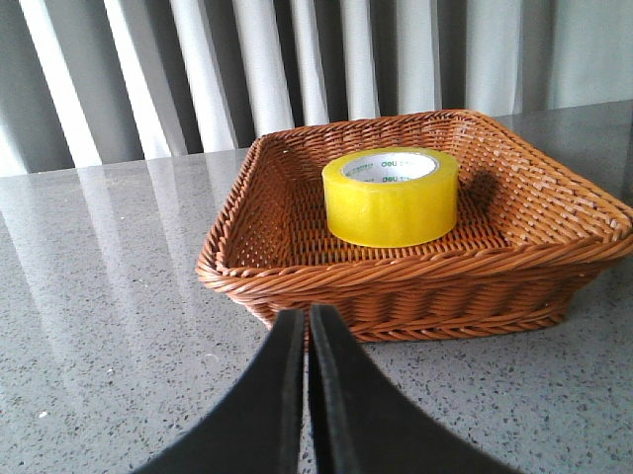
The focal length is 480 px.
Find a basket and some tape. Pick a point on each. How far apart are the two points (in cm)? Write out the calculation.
Basket: pixel (537, 231), depth ≈ 34.0 cm
Tape: pixel (390, 197), depth ≈ 36.6 cm
Offset in the image plane ≈ 10.2 cm
Depth offset = 36.6 - 34.0 = 2.6 cm
Straight-line distance = √(offset in the image plane² + depth offset²) = √(10.2² + 2.6²) = 10.5 cm
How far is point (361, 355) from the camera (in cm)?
8.7
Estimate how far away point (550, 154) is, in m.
0.574
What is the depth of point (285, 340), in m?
0.093
